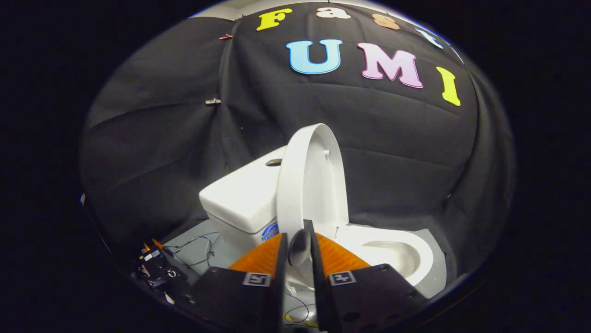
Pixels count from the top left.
Q1. Please report how much more distance separates the camera from the surface at [413, 188] than from the white ceramic cistern at pixel [242, 197].
A1. 52.5 cm.

Q2. Report the point-to-point distance between the grey floor at pixel [194, 244] and the surface at [413, 188].
A2. 144.3 cm.

Q3. distance from camera to the grey floor at pixel [194, 244]?
A3. 70.4 cm.

Q4. Determine the distance from the white ceramic cistern at pixel [242, 197] to the surface at [358, 148].
A4. 69.4 cm.

Q5. Give the depth of the surface at [179, 110] relative to the camera.
A5. 61.8 cm.

Q6. Estimate the distance between the camera and the surface at [358, 148].
A6. 73.9 cm.

